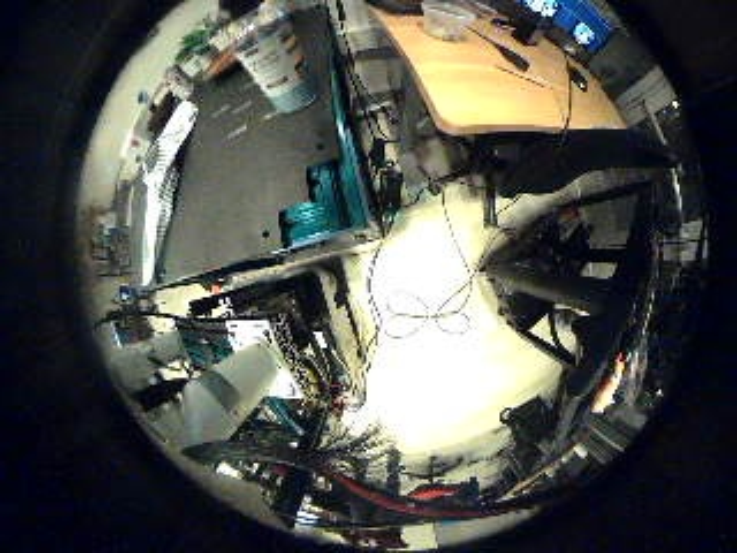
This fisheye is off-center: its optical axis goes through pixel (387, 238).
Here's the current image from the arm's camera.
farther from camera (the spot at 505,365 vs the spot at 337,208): spot at 505,365
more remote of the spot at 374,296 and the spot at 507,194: spot at 374,296
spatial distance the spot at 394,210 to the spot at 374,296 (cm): 50
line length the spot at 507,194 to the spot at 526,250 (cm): 47
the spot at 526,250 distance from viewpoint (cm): 80
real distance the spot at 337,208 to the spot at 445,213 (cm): 90
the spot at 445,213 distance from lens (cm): 101
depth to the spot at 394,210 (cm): 95
